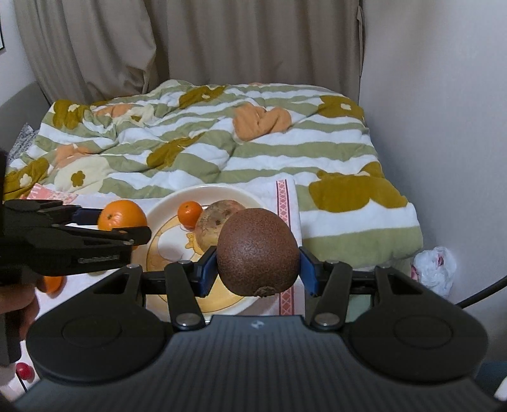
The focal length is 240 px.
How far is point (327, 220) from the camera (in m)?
0.473
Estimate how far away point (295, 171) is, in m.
0.641
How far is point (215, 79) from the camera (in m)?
1.295
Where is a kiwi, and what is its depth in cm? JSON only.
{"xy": [257, 252], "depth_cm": 11.9}
